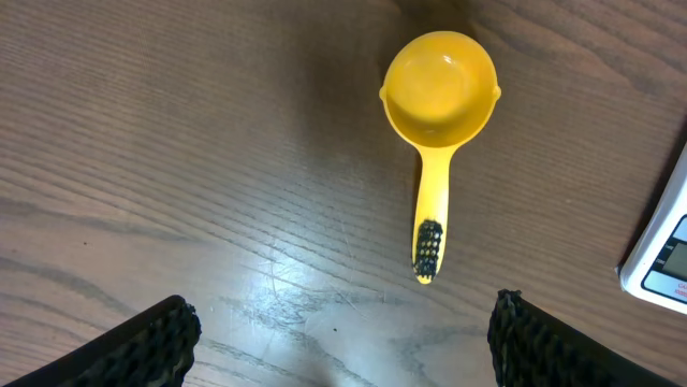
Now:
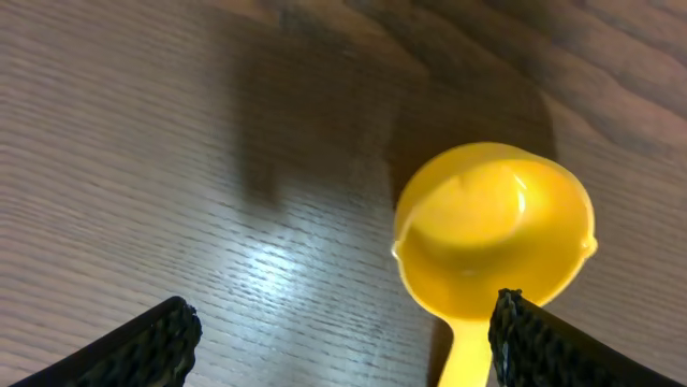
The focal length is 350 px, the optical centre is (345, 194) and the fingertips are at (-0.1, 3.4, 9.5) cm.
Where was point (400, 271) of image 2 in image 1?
[385, 108]
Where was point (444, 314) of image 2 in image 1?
[416, 143]
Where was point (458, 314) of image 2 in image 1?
[424, 144]
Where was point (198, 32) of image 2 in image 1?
out of view
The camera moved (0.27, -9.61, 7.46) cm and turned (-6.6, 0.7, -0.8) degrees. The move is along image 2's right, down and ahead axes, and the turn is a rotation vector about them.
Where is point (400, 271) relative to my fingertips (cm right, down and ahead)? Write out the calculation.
Match in image 1: (385, 108)
Lens distortion: small
Corrected for the turn = (385, 108) rotated by (6.6, -0.7, 0.8) degrees = (384, 65)
Shift in y = 65 - 271 = -206 px
Pixels from centre = 65 - 194 = -129 px
Depth = (focal length * move down - pixels from centre * move ahead) / shift = (350 * (-9.61) - (-129) * 7.46) / (-206) = (-3363.5 - (-962.34)) / (-206) = -2401.16 / (-206) = 11.7 cm
Right of the camera = (x - centre x) * depth / focal length = (400 - 345) * 11.7 / 350 = 1.8 cm
Down from the camera = (y - centre y) * depth / focal length = (271 - 194) * 11.7 / 350 = 2.6 cm
Offset = (right, down, depth) - fingertips = (1.8, 2.6, 11.7) - (-0.1, 3.4, 9.5) = (1.9, -0.8, 2.2) cm
If I closed now, would that point be between the fingertips? no
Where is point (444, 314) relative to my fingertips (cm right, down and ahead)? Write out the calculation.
Match in image 1: (416, 143)
Lens distortion: small
Corrected for the turn = (416, 143) rotated by (6.6, -0.7, 0.8) degrees = (414, 102)
Shift in y = 102 - 314 = -212 px
Pixels from centre = 102 - 194 = -92 px
Depth = (focal length * move down - pixels from centre * move ahead) / shift = (350 * (-9.61) - (-92) * 7.46) / (-212) = (-3363.5 - (-686.32)) / (-212) = -2677.18 / (-212) = 12.6 cm
Right of the camera = (x - centre x) * depth / focal length = (444 - 345) * 12.6 / 350 = 3.6 cm
Down from the camera = (y - centre y) * depth / focal length = (314 - 194) * 12.6 / 350 = 4.3 cm
Offset = (right, down, depth) - fingertips = (3.6, 4.3, 12.6) - (-0.1, 3.4, 9.5) = (3.7, 0.9, 3.1) cm
If I closed now, would that point be between the fingertips? no
